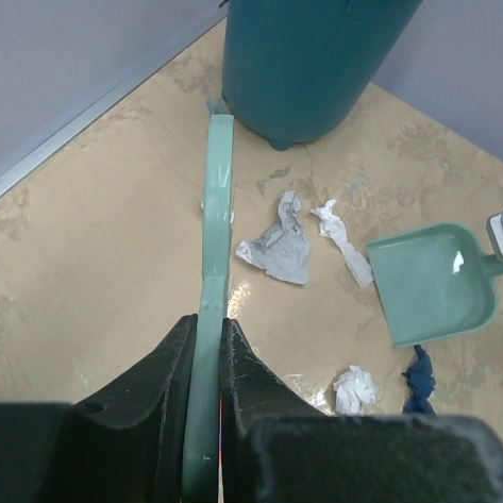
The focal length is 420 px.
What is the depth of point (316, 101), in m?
0.53
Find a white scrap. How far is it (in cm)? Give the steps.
Position in the image: (333, 229)
Edges: (322, 206), (364, 286)
Size in pixels = sqrt((364 - 322)^2 + (286 - 206)^2) = 90 px
True size ≈ 12.4 cm
Distance = focal length * true size / size in pixels = 420 * 12.4 / 90 = 57.9 cm
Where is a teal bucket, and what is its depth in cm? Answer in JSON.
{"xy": [300, 59], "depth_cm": 47.4}
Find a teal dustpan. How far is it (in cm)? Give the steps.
Position in the image: (434, 275)
Edges: (431, 225), (461, 333)
Size in pixels = sqrt((461 - 431)^2 + (333 - 225)^2) = 112 px
True size ≈ 13.8 cm
Distance = focal length * true size / size in pixels = 420 * 13.8 / 112 = 51.8 cm
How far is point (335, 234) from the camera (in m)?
0.57
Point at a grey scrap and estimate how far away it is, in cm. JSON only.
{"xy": [281, 252], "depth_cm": 54.7}
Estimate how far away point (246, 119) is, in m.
0.60
